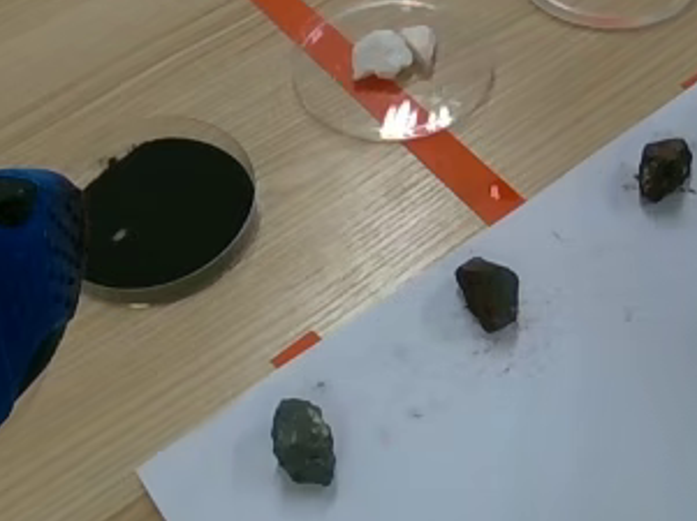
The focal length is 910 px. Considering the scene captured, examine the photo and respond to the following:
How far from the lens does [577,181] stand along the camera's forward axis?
37.2 cm

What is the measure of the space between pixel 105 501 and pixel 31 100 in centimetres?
20.2

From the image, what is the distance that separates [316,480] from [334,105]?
174mm

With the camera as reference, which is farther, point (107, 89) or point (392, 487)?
point (107, 89)

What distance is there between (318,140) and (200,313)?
0.314 feet

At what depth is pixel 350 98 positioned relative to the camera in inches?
16.07

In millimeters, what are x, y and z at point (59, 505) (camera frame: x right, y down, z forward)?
(-98, 83, 313)

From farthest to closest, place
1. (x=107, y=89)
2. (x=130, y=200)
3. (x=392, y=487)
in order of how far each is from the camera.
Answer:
1. (x=107, y=89)
2. (x=130, y=200)
3. (x=392, y=487)

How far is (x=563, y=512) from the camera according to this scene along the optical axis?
30.0 cm

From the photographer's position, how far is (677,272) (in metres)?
0.345

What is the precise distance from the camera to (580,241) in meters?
0.357

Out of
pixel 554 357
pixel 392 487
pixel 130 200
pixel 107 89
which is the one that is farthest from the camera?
pixel 107 89

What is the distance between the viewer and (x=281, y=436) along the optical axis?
300 mm

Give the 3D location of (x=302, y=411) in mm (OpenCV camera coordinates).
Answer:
(-15, 50, 307)

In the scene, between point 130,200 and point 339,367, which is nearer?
point 339,367

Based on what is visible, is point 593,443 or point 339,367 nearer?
point 593,443

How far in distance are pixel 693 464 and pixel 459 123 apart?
16.9 cm

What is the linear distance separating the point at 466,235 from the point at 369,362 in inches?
2.66

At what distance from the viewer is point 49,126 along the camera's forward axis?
0.412 metres

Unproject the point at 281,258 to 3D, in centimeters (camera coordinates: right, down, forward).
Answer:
(-2.7, -0.1, 36.3)

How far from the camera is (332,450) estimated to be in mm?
306

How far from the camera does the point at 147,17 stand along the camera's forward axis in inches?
17.68

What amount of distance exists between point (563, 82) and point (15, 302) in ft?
1.124
